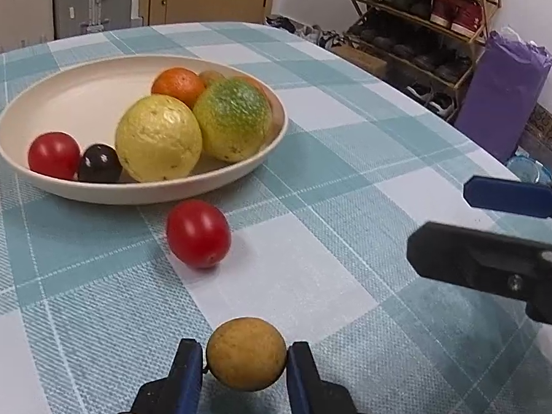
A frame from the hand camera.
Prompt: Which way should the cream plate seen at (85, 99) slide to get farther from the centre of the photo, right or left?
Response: left

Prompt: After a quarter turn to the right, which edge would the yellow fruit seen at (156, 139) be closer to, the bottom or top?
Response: top

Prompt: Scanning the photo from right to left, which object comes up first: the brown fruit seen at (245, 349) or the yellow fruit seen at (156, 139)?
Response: the brown fruit

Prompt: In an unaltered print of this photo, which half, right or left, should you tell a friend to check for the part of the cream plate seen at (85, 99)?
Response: left

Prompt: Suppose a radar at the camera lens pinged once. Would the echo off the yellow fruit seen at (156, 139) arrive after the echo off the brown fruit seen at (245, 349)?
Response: yes

